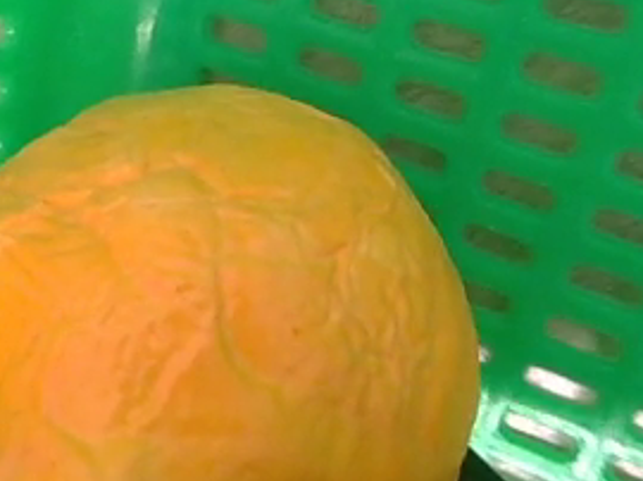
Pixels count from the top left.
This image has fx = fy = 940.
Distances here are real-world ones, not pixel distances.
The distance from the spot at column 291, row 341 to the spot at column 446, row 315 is 18 millimeters.
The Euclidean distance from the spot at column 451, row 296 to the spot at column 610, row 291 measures 23 millimeters.
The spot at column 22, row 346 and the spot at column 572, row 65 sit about 60 millimeters from each other.
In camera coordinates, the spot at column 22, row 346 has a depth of 76 millimeters.
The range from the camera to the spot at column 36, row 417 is 74 millimeters.
